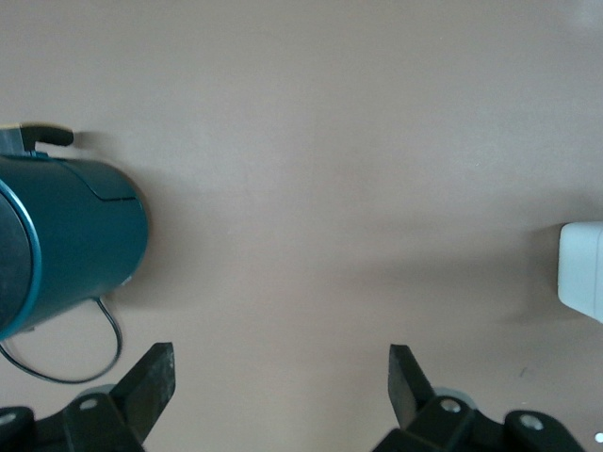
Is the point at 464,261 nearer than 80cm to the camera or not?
Yes.
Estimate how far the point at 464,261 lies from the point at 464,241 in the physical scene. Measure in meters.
0.03m
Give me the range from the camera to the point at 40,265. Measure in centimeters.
Approximately 38cm.
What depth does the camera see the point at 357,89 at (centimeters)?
Approximately 59cm.
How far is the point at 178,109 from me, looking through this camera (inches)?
It's about 24in away.
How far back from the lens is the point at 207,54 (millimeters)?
That's 592mm.
